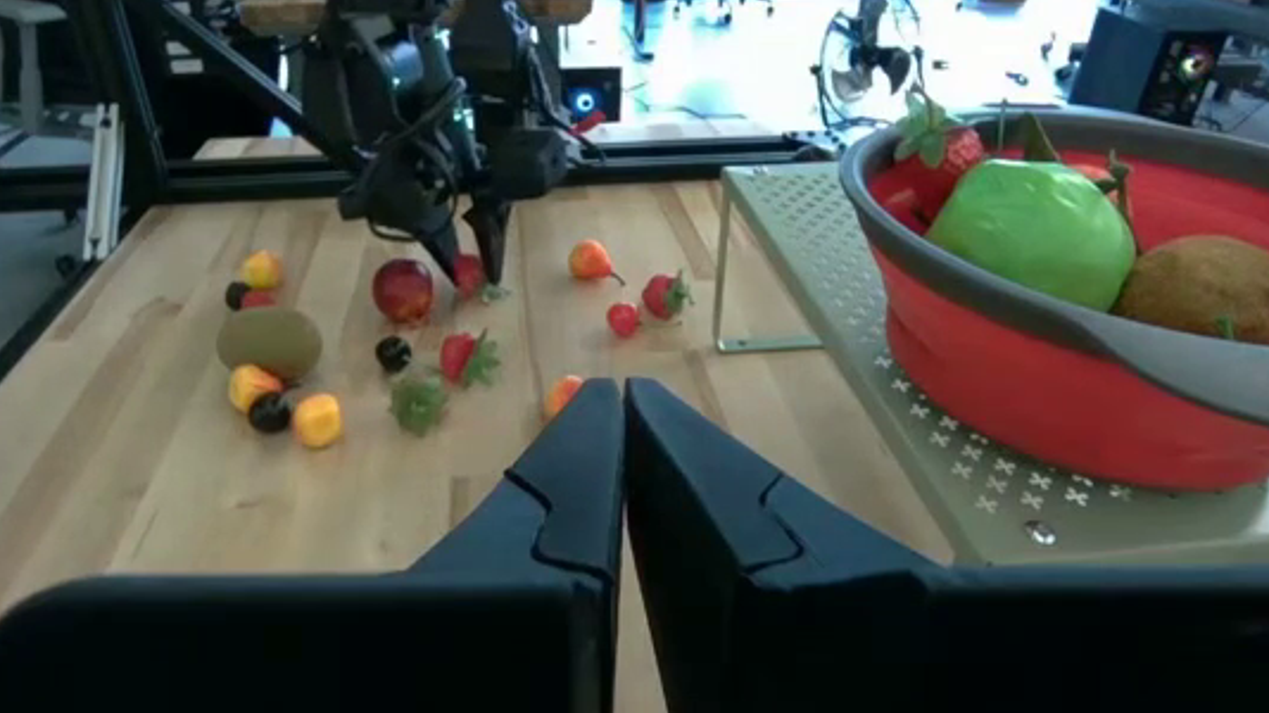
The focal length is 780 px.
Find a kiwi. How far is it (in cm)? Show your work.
Location: (269, 336)
Edge pixels: (221, 329), (319, 351)
Span in the image = √((319 − 221)² + (351 − 329)²) = 100 px
Real span ≈ 6.7 cm
Distance = focal length × real span / span in the image = 780 × 6.7 / 100 = 52.3 cm
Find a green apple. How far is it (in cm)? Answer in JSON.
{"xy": [1030, 222], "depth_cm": 27.2}
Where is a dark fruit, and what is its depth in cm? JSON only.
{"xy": [390, 350], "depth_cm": 53.4}
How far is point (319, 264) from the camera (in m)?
0.673
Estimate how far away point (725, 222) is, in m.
0.513
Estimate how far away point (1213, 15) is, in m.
2.876
